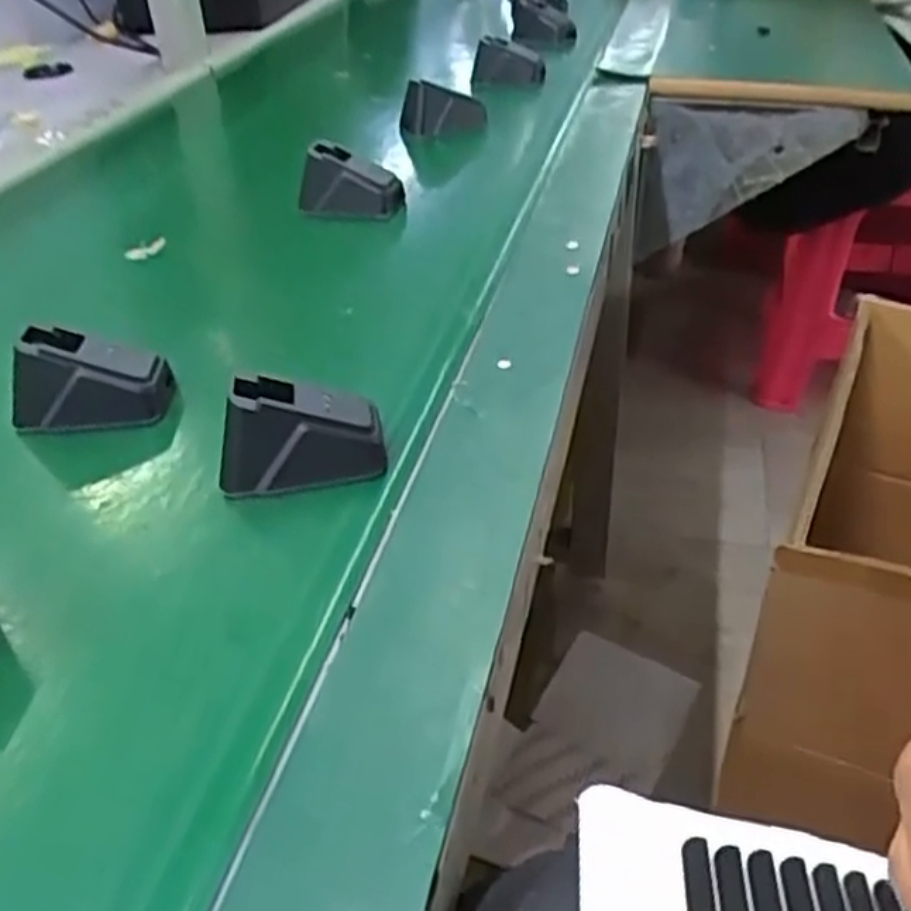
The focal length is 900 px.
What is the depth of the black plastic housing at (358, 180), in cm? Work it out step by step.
Edges: (300, 189), (404, 189)
True span: about 7.2 cm
Span in pixels = 404 - 300 = 104 px
Distance = focal length * true span / span in pixels = 900 * 7.2 / 104 = 62.3 cm
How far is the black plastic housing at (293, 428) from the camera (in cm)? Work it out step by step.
Edges: (222, 436), (384, 435)
True span: about 6.7 cm
Span in pixels = sqrt((384 - 222)^2 + (436 - 435)^2) = 162 px
Distance = focal length * true span / span in pixels = 900 * 6.7 / 162 = 37.2 cm
